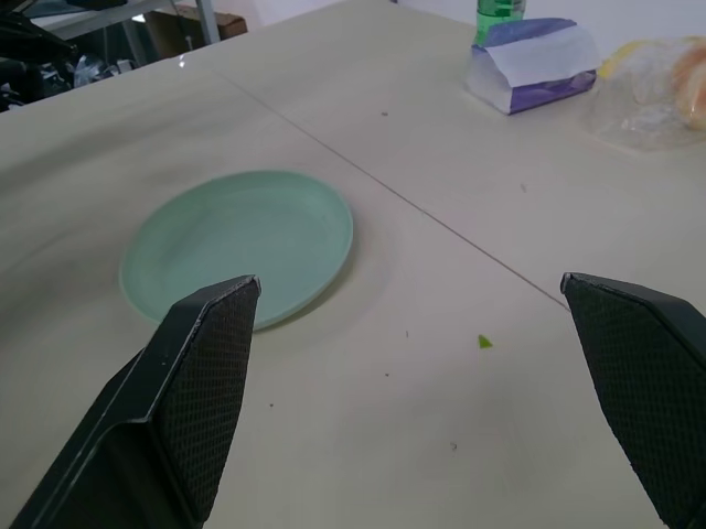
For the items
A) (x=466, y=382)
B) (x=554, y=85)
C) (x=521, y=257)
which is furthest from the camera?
(x=554, y=85)

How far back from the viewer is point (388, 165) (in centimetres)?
45.7

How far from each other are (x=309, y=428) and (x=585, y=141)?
1.355 feet

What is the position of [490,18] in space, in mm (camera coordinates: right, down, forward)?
(184, -314, 548)

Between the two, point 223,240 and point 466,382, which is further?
point 223,240

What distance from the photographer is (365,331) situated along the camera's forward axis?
1.008 ft

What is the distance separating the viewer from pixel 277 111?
0.57 meters

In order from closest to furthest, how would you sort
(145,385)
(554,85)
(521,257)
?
(145,385) < (521,257) < (554,85)

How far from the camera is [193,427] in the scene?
67 mm

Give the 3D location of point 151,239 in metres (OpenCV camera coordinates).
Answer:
(-0.175, -0.021, 0.387)

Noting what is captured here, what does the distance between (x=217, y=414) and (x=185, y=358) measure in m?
0.02

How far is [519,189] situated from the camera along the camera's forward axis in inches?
16.23

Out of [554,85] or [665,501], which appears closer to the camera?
[665,501]

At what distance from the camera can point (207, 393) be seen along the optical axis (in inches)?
2.84

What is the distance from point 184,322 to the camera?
0.07 meters

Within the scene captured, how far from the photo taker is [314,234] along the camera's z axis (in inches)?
14.94

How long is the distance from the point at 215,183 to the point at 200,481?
38.9cm

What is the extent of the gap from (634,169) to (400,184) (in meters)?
0.23

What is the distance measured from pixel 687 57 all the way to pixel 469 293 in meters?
0.36

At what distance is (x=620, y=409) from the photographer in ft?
0.27

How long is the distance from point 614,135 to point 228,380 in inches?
19.65

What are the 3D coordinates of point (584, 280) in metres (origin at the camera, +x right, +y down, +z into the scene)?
(0.052, 0.004, 0.094)
